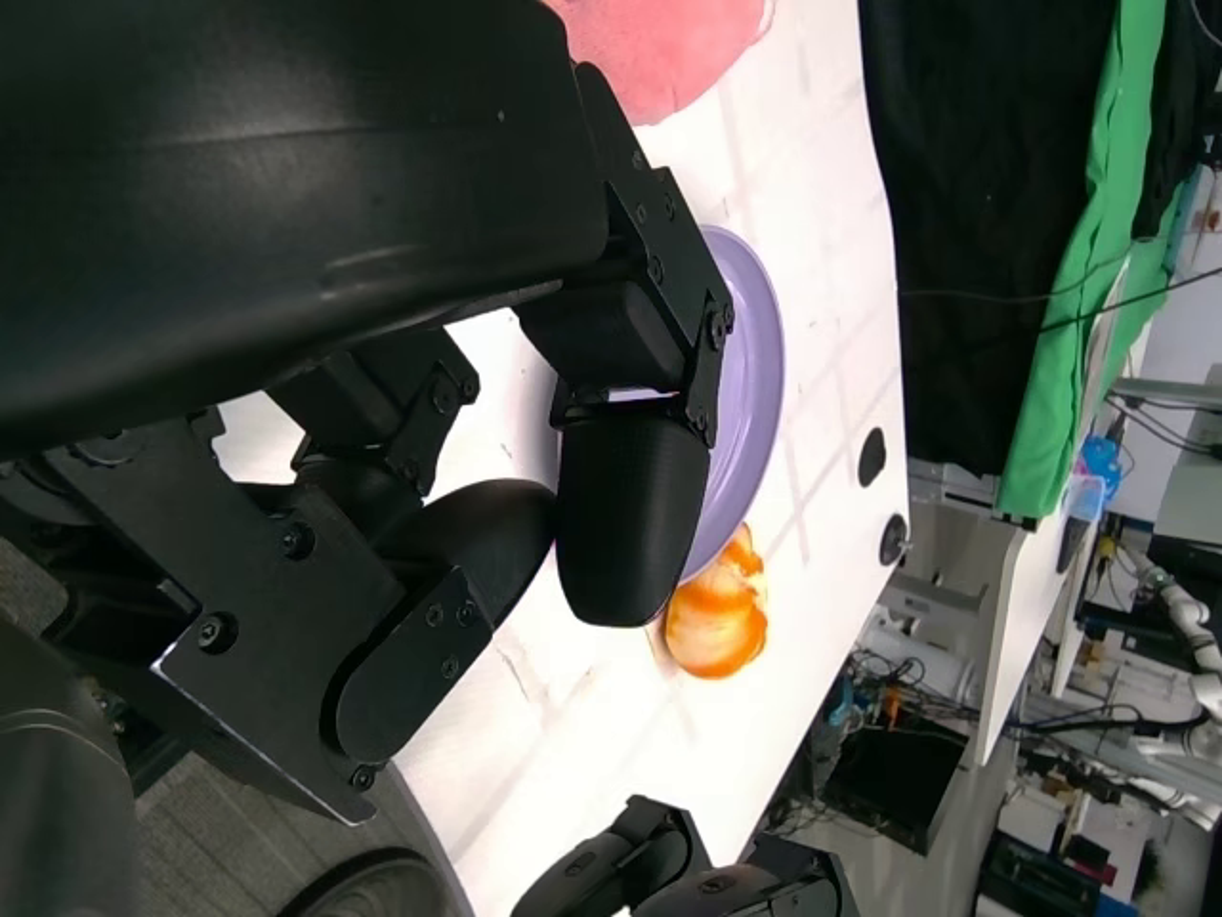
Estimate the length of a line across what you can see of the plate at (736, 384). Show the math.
Real size ~ 17.0 cm
Edges: (729, 532), (747, 244)
Apparent size = sqrt((747 - 729)**2 + (532 - 244)**2) = 289 px
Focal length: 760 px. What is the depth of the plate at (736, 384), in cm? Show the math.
Distance = focal length * real size / apparent size = 760 * 17.0 / 289 = 44.7 cm
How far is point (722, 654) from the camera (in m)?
0.452
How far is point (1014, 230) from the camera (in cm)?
83.0
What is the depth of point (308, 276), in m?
0.062
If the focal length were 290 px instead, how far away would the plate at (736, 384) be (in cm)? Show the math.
Distance = focal length * real size / apparent size = 290 * 17.0 / 289 = 17.1 cm
